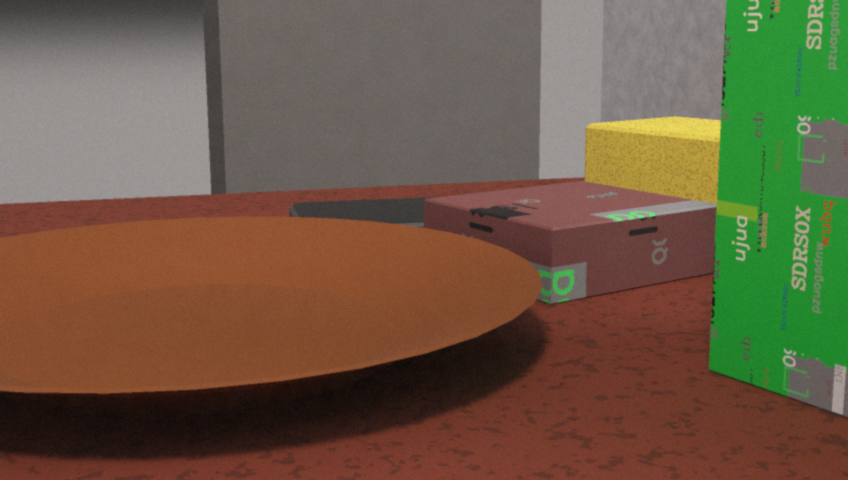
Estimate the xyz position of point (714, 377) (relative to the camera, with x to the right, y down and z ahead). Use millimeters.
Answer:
(79, 37, 297)

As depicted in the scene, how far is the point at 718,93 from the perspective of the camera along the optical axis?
4.499 metres

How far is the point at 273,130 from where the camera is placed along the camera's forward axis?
56.64 inches

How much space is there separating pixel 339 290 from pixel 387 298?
0.024 metres

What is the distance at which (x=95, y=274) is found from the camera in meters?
0.383

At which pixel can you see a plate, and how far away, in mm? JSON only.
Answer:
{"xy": [237, 309], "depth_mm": 354}

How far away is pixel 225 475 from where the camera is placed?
23.5 centimetres

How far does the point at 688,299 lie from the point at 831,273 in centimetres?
11.6

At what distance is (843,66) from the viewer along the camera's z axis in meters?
0.254

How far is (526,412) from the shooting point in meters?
0.271

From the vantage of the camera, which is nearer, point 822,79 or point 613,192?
point 822,79

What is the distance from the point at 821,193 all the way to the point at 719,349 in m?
0.055

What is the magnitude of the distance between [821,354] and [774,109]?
0.203ft

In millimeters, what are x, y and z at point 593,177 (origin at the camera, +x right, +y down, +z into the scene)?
(91, -33, 585)

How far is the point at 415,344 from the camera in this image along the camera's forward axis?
29.1 cm

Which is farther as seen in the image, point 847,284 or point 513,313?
point 513,313

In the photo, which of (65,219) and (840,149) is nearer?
(840,149)

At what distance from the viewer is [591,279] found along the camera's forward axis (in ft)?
1.247
